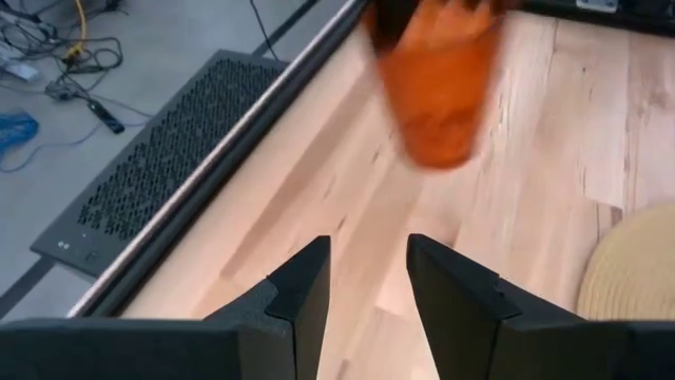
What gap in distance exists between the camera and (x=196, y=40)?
202.2 centimetres

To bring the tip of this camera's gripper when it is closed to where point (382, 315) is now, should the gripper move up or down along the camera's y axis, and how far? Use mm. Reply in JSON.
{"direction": "down", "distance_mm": 79}

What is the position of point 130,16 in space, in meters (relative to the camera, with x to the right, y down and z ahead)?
(-1.368, -1.151, 2.199)

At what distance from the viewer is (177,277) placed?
30.0 cm

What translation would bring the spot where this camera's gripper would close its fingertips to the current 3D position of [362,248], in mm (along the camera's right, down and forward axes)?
(10, 31, 198)

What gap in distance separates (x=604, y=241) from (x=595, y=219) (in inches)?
0.93

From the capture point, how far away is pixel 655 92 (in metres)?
0.406

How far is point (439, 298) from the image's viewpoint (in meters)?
0.082

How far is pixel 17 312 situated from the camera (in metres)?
1.125

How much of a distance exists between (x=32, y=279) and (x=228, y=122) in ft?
3.523

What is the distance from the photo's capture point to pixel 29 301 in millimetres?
1149

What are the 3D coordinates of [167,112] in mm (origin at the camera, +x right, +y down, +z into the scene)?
(-384, -179, 753)

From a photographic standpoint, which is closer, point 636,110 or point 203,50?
point 636,110

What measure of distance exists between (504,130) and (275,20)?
2.099 meters

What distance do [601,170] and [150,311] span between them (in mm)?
446

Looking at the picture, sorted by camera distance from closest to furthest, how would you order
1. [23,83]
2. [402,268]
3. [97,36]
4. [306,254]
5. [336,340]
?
[306,254] → [336,340] → [402,268] → [23,83] → [97,36]

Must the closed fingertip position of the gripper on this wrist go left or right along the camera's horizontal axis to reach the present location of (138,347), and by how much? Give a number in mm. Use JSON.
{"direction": "left", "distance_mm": 31}

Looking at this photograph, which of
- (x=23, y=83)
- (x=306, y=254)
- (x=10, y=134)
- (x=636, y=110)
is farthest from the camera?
(x=23, y=83)

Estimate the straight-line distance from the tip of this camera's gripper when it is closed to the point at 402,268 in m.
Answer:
0.196

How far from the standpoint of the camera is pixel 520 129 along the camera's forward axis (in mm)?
381

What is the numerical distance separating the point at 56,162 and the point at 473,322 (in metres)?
1.933

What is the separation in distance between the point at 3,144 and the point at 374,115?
1977 millimetres

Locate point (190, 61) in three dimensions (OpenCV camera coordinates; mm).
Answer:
(-839, -735, 1898)

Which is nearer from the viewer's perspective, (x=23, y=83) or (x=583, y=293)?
(x=583, y=293)

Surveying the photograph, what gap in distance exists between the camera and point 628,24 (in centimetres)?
47.4

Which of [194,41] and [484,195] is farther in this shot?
[194,41]

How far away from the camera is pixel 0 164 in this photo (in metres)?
1.509
